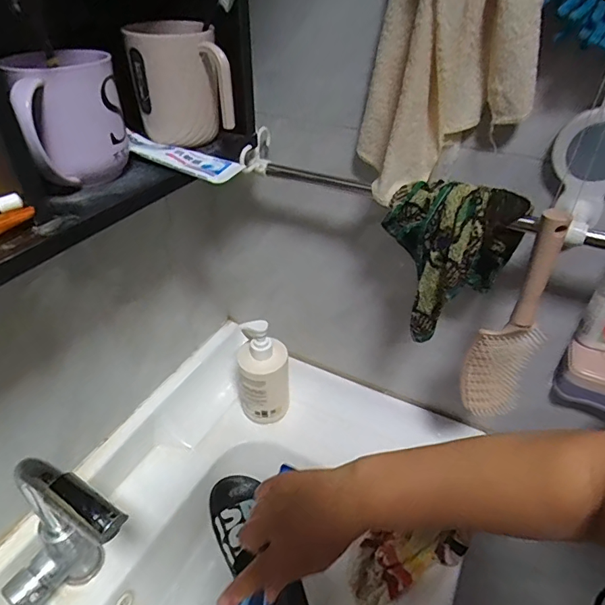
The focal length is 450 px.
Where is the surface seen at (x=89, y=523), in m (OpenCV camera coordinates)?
(-0.166, 0.172, 0.349)

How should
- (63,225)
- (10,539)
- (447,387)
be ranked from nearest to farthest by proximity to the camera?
(63,225) → (10,539) → (447,387)

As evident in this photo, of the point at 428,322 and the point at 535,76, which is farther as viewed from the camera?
the point at 428,322

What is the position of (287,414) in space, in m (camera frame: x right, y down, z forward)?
(-0.024, 0.184, 0.735)

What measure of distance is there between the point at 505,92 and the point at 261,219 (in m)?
0.38

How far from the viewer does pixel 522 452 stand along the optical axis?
1.126 feet

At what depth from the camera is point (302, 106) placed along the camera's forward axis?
0.53 m

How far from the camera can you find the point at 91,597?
0.55m

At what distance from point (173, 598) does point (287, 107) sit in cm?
69.2

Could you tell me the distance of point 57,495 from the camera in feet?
1.19

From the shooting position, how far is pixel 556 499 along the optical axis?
315mm

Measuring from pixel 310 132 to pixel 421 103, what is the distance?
0.16m

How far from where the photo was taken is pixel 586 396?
54.7 centimetres

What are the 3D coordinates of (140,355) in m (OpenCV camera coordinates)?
(-0.249, 0.081, 0.686)

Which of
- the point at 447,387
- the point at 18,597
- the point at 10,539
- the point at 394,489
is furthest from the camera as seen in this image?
the point at 447,387

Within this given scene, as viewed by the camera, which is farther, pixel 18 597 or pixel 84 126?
pixel 18 597

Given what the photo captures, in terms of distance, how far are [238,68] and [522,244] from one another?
1.114ft

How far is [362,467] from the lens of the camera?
16.11 inches

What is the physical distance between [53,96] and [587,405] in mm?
647

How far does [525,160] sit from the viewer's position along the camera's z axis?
443 mm

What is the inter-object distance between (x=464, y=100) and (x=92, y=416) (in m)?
0.59

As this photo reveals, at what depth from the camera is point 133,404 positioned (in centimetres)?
67.8

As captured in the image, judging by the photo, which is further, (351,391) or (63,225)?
(351,391)
